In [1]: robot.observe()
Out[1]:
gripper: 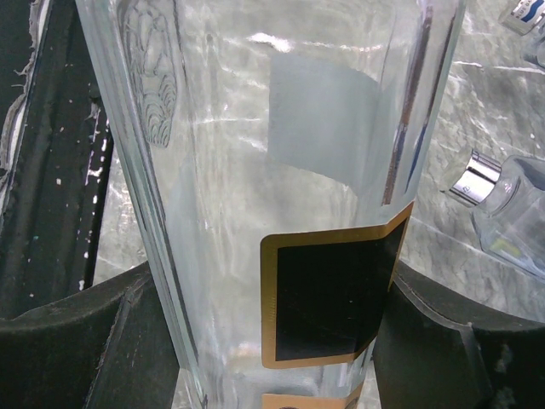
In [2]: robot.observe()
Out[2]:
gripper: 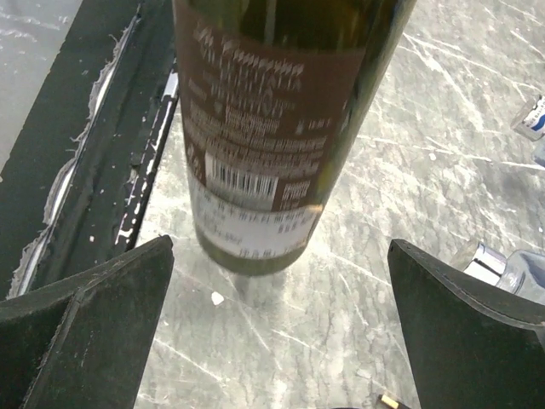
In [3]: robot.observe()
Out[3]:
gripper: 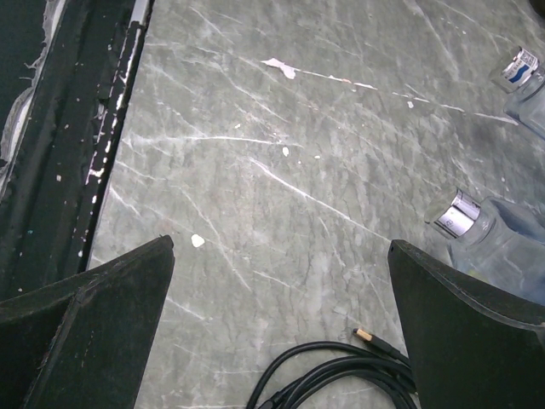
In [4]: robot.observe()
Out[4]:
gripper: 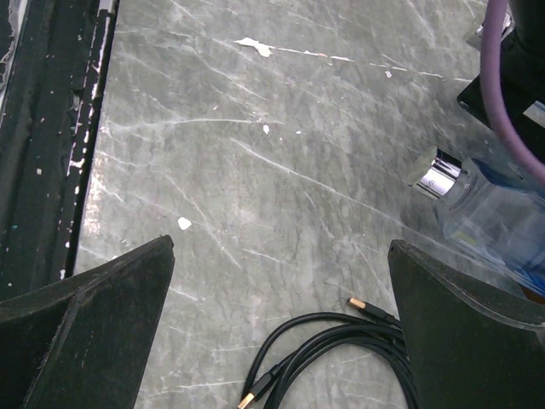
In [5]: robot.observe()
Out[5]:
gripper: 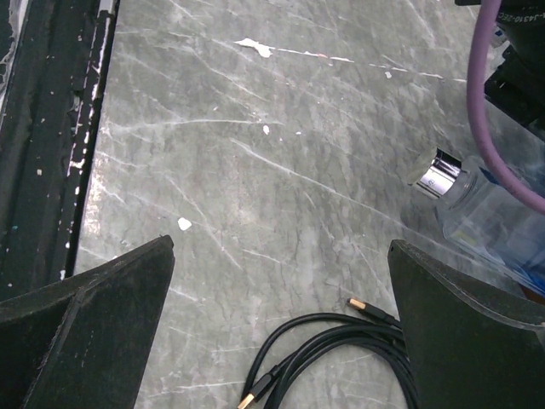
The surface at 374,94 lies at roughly 35.3 centimeters from the camera.
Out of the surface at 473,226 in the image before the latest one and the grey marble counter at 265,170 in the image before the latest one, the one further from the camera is the grey marble counter at 265,170 in the image before the latest one.
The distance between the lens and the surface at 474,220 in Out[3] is 24.4 centimeters.
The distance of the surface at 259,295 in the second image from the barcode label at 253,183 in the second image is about 17.4 centimeters.
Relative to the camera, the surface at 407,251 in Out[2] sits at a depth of 12.4 centimeters.
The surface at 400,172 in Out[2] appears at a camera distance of 34.8 centimeters.
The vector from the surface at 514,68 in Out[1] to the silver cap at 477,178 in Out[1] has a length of 20.1 centimeters.
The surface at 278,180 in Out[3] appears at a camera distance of 31.4 centimeters.
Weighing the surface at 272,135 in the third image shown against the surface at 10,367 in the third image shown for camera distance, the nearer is the surface at 10,367 in the third image shown.
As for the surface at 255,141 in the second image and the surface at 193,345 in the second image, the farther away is the surface at 193,345 in the second image.
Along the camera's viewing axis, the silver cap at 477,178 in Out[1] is 21.6 centimeters out.
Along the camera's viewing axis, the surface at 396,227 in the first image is 7.7 centimeters out.
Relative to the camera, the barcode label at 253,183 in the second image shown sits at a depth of 14.1 centimeters.
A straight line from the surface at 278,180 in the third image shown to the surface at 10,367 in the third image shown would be 25.6 centimeters long.
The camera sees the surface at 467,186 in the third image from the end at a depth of 35.1 centimeters.
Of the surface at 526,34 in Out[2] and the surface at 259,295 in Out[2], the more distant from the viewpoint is the surface at 526,34 in Out[2].
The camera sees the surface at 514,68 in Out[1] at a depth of 34.0 centimeters.
